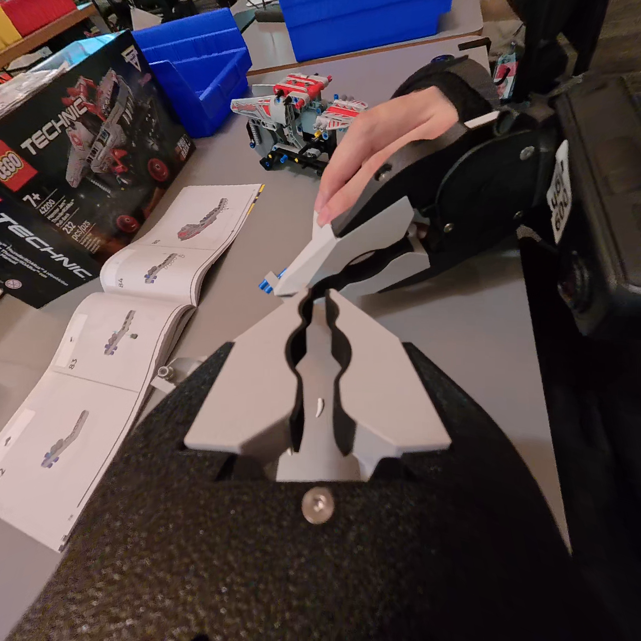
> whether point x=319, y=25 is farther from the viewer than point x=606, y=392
yes
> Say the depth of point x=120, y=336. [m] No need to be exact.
0.25 m
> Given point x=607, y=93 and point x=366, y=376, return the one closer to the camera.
point x=366, y=376
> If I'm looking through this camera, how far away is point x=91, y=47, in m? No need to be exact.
0.31 m
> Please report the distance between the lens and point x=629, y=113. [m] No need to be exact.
0.10 m
